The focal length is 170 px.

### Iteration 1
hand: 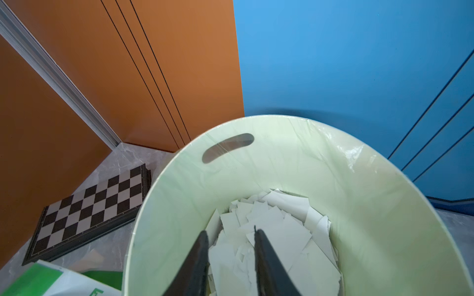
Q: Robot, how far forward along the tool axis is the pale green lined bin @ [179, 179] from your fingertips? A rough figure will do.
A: 0.12 m
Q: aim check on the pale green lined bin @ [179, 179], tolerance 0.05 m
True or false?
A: false

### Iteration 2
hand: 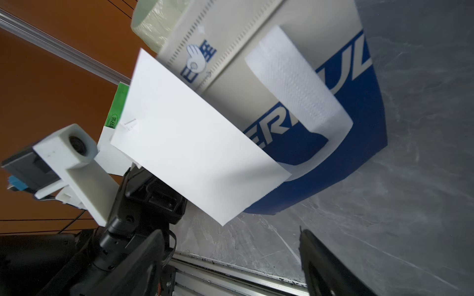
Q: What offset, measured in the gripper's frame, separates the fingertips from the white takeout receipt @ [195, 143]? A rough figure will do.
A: 0.03 m left, 0.03 m up and 0.06 m forward

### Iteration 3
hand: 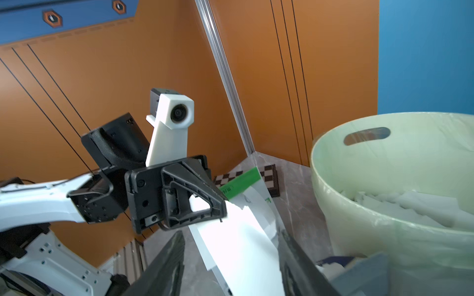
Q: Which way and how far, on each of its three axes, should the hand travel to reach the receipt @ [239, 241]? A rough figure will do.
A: 0.01 m right, 0.05 m down and 0.03 m forward

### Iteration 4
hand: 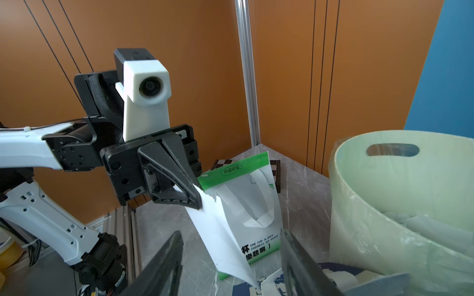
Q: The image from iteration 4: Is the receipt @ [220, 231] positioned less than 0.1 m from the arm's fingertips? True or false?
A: true
